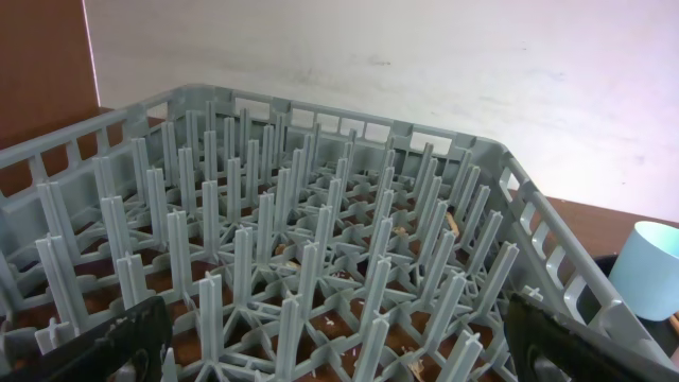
Only counting the approach direction, the small light blue cup is forward of the fingertip plane by 20.2 cm.
Relative to the gripper, the small light blue cup is on the right.
